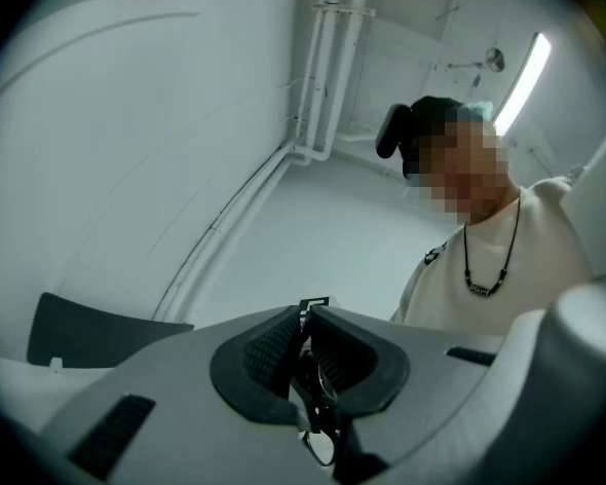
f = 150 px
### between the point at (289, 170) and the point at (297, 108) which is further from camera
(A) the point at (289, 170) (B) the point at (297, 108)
(A) the point at (289, 170)

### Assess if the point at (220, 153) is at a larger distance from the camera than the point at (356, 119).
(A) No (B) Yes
(A) No

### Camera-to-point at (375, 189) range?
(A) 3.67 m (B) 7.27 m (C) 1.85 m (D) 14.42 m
(C) 1.85 m

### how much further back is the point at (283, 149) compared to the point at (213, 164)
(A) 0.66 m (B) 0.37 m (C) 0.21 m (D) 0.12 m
(A) 0.66 m

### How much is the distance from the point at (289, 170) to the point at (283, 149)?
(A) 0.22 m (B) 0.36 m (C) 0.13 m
(B) 0.36 m

